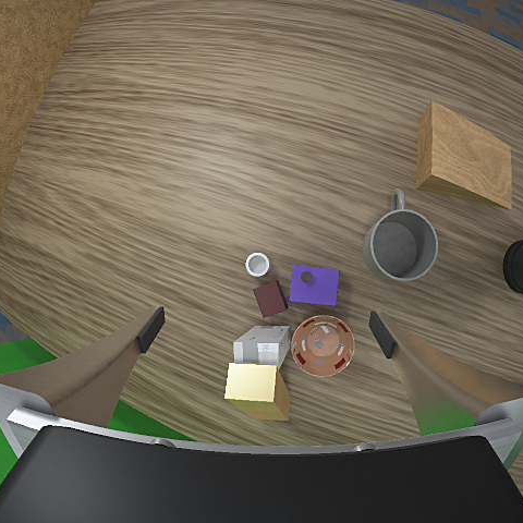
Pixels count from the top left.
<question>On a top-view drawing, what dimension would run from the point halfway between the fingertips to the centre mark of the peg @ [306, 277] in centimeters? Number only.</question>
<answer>1.1</answer>
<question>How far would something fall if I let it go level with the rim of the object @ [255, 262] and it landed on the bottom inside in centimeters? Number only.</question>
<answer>1.6</answer>
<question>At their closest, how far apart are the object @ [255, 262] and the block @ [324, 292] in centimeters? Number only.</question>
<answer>3.6</answer>
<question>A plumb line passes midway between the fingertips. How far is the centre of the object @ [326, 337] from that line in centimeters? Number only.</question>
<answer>9.1</answer>
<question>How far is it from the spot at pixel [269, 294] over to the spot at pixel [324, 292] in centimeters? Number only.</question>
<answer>7.9</answer>
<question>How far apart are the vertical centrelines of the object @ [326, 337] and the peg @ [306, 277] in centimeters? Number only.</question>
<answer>10.2</answer>
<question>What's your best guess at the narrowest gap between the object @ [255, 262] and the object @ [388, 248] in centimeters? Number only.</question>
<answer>14.2</answer>
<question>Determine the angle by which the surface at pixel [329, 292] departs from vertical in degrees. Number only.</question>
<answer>90</answer>
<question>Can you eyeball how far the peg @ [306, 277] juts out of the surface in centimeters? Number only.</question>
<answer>0.7</answer>
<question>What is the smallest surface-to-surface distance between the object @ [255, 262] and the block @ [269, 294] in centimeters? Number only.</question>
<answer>1.5</answer>
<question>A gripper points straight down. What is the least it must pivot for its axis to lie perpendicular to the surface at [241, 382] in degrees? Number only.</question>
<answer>33</answer>
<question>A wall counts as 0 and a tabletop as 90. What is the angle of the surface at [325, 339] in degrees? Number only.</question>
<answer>90</answer>
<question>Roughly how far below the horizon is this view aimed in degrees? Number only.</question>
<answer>79</answer>
